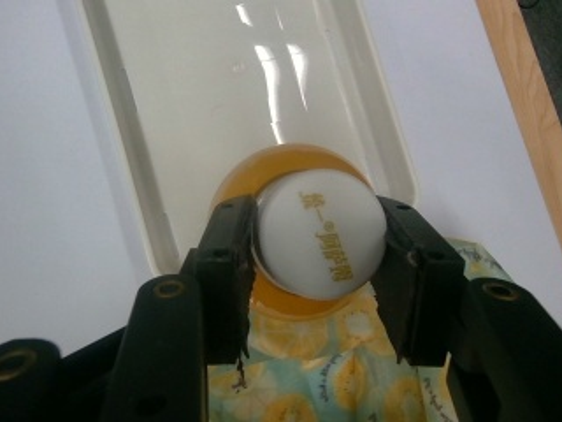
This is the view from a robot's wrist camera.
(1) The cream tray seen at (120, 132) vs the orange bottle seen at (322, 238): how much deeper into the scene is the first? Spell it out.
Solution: seventeen centimetres
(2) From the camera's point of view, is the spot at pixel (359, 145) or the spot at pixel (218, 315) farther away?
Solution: the spot at pixel (359, 145)
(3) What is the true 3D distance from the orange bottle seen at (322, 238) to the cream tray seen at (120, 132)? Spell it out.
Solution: twenty-two centimetres
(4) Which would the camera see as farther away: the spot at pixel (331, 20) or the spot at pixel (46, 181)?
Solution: the spot at pixel (331, 20)
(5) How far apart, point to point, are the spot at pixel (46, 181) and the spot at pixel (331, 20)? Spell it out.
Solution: twenty-six centimetres
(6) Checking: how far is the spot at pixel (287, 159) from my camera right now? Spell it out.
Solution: thirteen centimetres
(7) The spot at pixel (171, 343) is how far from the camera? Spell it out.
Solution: six centimetres
